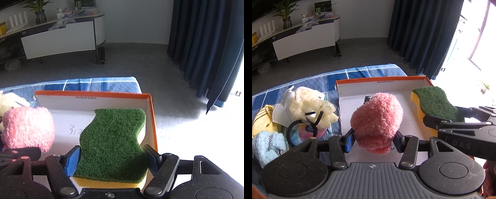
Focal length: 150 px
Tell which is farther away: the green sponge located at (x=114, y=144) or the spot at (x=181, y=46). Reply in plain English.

The spot at (x=181, y=46), I'd say.

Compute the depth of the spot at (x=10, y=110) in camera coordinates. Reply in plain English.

That's 0.133 m.

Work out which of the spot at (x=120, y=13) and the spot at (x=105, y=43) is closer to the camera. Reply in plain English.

The spot at (x=120, y=13).

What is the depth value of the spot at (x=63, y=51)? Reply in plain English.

Roughly 1.065 m from the viewpoint.

